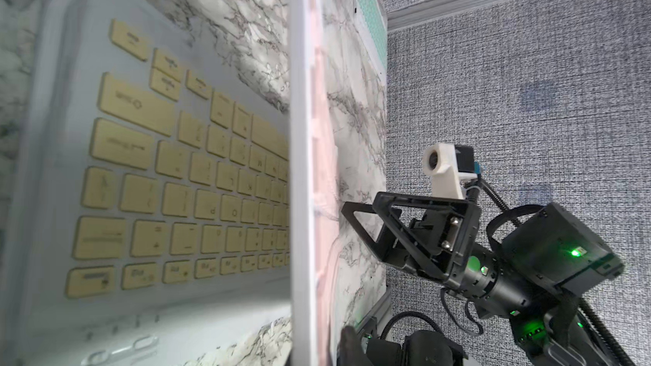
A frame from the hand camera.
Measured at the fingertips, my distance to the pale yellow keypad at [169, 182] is 0.104 m.
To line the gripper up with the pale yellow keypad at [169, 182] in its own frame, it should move 0.080 m left and 0.032 m up.
